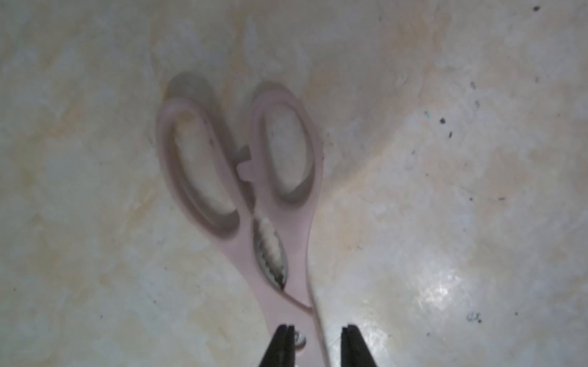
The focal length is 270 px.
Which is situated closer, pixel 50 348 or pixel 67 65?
pixel 67 65

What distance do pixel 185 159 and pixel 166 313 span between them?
0.273ft

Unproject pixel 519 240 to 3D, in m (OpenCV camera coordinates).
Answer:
(0.120, 0.029, 0.136)

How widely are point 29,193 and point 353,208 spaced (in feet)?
0.562

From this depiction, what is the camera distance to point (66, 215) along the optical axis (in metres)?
0.147

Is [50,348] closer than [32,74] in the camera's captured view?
No

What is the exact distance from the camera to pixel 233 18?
0.426 feet

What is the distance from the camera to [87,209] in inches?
5.75

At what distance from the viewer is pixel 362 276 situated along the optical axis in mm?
142

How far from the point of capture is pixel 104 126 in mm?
140

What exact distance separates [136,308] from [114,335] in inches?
0.85

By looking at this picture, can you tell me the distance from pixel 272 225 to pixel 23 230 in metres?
0.136

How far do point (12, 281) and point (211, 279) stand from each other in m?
0.113

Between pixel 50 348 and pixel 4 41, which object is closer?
pixel 4 41

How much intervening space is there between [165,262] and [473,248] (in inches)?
6.56

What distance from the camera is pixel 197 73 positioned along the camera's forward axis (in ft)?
0.439

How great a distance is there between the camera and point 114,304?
0.153m

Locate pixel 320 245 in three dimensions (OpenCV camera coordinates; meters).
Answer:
(0.014, 0.031, 0.141)

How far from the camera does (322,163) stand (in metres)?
0.135

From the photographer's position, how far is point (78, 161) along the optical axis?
14.3 cm

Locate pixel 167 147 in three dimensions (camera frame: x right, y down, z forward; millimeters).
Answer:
(-64, -17, 138)
